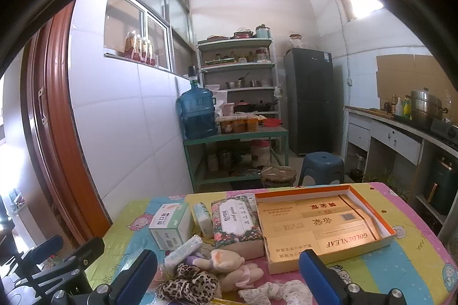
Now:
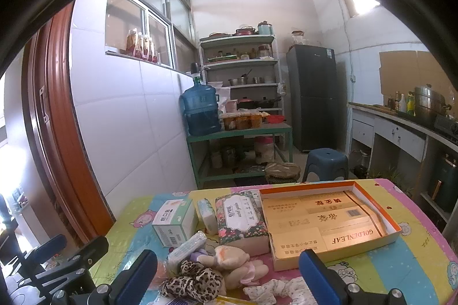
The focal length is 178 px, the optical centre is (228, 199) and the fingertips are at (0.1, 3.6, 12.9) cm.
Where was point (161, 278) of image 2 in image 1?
[158, 281]
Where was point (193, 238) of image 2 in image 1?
[189, 241]
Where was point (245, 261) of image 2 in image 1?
[240, 264]
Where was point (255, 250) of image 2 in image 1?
[249, 254]
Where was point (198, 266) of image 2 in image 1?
[194, 269]
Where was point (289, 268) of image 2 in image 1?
[283, 271]
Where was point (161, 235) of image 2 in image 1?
[158, 238]
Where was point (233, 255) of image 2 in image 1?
[228, 258]
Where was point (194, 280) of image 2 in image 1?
[191, 283]
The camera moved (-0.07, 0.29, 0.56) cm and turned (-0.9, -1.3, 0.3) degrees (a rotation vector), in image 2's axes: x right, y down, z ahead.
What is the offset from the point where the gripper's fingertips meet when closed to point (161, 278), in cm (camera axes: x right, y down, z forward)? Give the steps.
Match in image 1: (158, 281)
Lens distortion: too large to triangulate
Estimated depth ~ 24.1 cm
Right of the camera ~ -10.3 cm
Down from the camera ~ 12.2 cm
Offset = (right, down, depth) - fingertips = (-10.3, 12.2, 24.1) - (0.1, 3.6, 12.9) = (-10.4, 8.6, 11.2) cm
Is that point where the fingertips would close? no
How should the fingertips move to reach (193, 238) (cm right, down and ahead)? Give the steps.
Match in image 1: (189, 241)
Lens distortion: small
Corrected for the turn = (189, 241) rotated by (0.9, 1.3, -0.3) degrees = (194, 238)
Shift in x = 194 - 193 = 1 px, too small to triangulate
Estimated depth ~ 29.8 cm
Right of the camera ~ -6.1 cm
Down from the camera ~ 6.7 cm
Offset = (right, down, depth) - fingertips = (-6.1, 6.7, 29.8) - (0.1, 3.6, 12.9) = (-6.2, 3.1, 16.9) cm
Is that point where the fingertips would close? no
